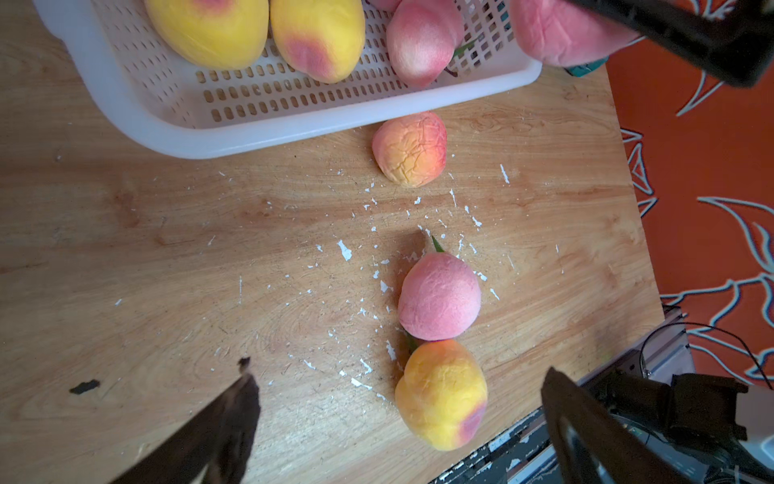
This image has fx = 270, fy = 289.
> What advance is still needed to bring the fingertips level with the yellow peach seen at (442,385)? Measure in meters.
Still 0.079 m.
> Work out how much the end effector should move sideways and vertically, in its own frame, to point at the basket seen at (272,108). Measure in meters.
The in-plane displacement from the gripper axis to the basket seen at (272,108) amounts to 0.109 m left and 0.073 m up.
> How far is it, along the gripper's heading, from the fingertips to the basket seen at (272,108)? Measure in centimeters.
21.0 cm ahead.
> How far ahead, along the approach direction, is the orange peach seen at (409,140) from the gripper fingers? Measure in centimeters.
The orange peach seen at (409,140): 18.9 cm.
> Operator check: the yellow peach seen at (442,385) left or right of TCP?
My answer: right.
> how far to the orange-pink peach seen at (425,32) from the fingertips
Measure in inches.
11.1 in away.
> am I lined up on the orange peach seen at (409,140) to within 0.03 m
no
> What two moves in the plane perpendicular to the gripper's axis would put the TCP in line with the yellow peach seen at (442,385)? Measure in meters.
It's 0.041 m right and 0.110 m down in the gripper's frame.
